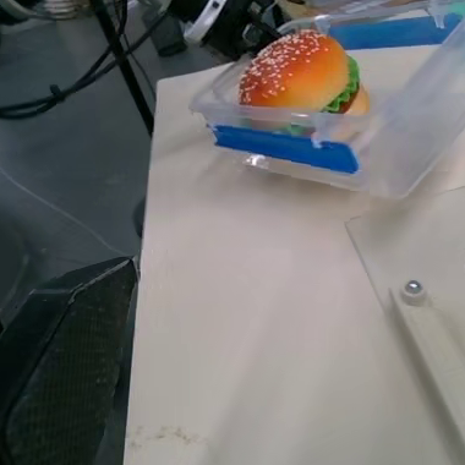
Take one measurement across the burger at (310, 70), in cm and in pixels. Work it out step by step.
Actual size: about 8.4 cm
Edge pixels: (249, 65), (359, 74)
Size in pixels = sqrt((359 - 249)^2 + (74 - 65)^2) = 110 px
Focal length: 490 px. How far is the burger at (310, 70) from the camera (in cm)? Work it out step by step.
Distance from the camera = focal length * actual size / size in pixels = 490 * 8.4 / 110 = 37.4 cm
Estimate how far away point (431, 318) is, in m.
0.268
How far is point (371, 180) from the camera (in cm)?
31.3
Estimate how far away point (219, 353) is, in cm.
29.3
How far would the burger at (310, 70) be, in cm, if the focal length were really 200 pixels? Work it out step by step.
Distance from the camera = focal length * actual size / size in pixels = 200 * 8.4 / 110 = 15.3 cm
